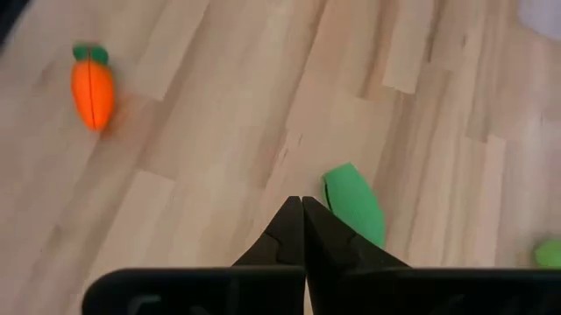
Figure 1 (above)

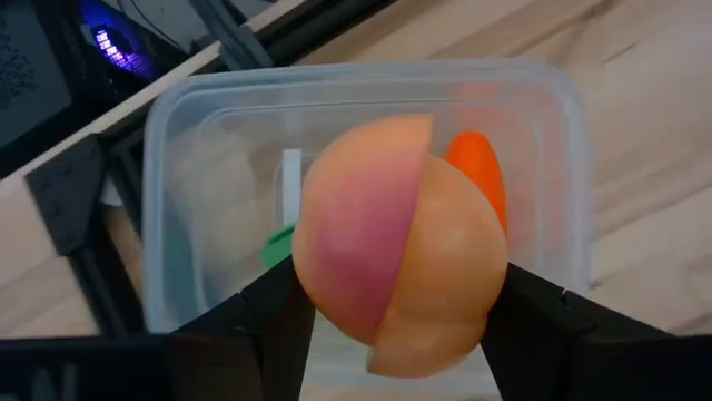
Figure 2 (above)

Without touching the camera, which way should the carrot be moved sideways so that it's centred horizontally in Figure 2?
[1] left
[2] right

[1] left

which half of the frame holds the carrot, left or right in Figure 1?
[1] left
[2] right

[1] left

